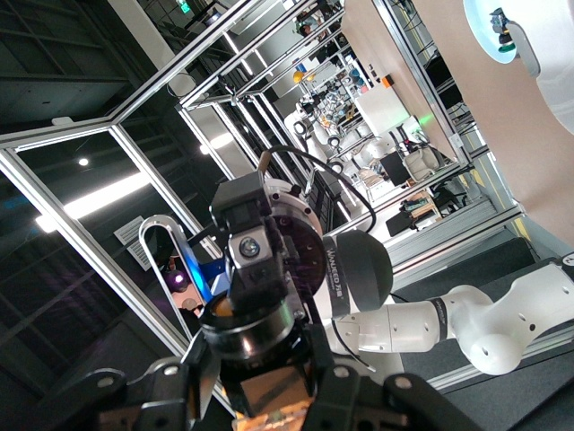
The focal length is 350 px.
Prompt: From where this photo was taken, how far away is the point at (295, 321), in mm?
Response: 145

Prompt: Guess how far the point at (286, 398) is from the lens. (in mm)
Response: 129

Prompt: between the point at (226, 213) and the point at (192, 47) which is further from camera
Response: point at (192, 47)

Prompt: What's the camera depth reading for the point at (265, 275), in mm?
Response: 145

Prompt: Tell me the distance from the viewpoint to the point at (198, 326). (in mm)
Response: 275

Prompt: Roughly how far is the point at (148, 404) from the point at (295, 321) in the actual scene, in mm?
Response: 64

